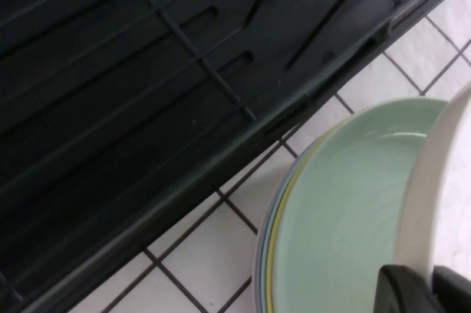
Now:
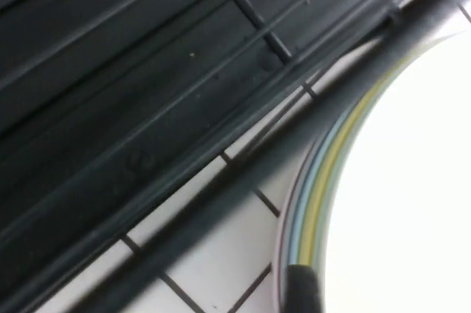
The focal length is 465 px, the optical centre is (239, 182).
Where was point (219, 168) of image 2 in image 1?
[214, 202]
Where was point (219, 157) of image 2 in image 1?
[215, 193]
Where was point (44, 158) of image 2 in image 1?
[91, 195]
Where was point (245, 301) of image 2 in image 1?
[233, 300]
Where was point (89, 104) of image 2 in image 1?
[121, 158]
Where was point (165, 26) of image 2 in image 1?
[175, 102]
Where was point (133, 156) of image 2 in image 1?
[151, 193]
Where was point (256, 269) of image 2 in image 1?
[242, 276]
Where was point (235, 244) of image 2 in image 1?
[226, 257]
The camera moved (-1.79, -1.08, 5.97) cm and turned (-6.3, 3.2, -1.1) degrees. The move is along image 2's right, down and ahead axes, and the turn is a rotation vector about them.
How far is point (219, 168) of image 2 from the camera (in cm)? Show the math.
Match in image 1: (214, 202)
Lens distortion: small
Corrected for the turn = (214, 202) rotated by (6.3, -3.2, 1.1) degrees = (188, 150)
Shift in x = 188 − 219 = -31 px
Pixels from centre = 188 − 239 = -51 px
Depth = (focal length × move right − pixels from centre × move ahead) / shift = (465 × (-1.79) − (-51) × 5.97) / (-31) = (-832.35 − (-304.47)) / (-31) = -527.88 / (-31) = 17.0 cm
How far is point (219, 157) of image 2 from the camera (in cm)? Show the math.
Match in image 1: (215, 193)
Lens distortion: small
Corrected for the turn = (215, 193) rotated by (6.3, -3.2, 1.1) degrees = (189, 141)
Shift in x = 189 − 219 = -30 px
Pixels from centre = 189 − 239 = -50 px
Depth = (focal length × move right − pixels from centre × move ahead) / shift = (465 × (-1.79) − (-50) × 5.97) / (-30) = (-832.35 − (-298.5)) / (-30) = -533.85 / (-30) = 17.8 cm
